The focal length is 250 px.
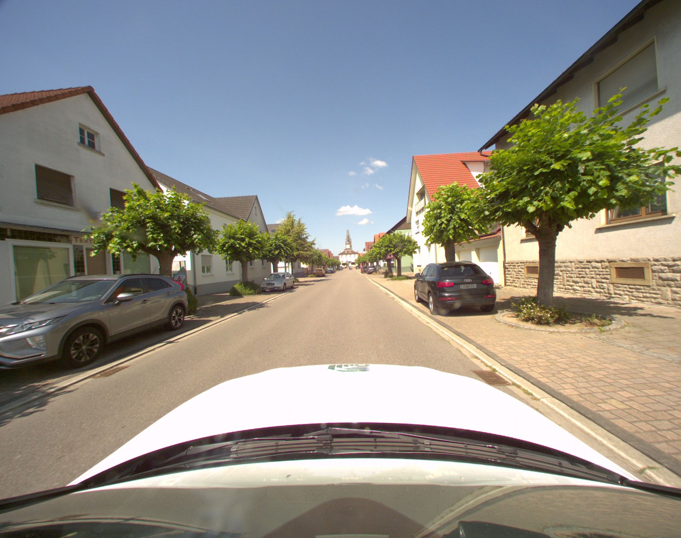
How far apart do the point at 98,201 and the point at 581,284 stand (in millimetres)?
18650

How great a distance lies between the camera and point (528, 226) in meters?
6.26

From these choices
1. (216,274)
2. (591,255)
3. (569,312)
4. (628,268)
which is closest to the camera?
(569,312)

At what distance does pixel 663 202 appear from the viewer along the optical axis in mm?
6270

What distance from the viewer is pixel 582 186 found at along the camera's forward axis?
15.4 ft

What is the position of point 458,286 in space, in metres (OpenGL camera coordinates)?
(3.22, -0.54, -7.25)

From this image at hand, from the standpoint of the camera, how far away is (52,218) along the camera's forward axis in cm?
882

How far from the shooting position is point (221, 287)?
2004 cm

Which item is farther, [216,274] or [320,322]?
[216,274]

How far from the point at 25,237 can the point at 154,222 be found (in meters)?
3.97

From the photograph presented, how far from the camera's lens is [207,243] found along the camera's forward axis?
9602mm

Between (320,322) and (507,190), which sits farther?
(320,322)

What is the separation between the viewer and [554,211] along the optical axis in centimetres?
552

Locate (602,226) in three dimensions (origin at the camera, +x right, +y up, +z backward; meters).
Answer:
(7.91, 1.26, -7.85)

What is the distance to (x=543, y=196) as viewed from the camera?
4.82m

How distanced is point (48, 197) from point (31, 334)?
802 cm

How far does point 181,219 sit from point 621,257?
1400cm

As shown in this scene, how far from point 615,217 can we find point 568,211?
4630mm

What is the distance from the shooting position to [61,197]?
9.29m

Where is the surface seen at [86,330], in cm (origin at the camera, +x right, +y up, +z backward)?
(-473, -113, -465)

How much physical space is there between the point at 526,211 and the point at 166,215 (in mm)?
10254

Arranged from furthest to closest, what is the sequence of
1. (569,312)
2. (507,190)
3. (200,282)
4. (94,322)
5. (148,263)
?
(200,282)
(148,263)
(569,312)
(507,190)
(94,322)

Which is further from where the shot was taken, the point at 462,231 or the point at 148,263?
the point at 148,263
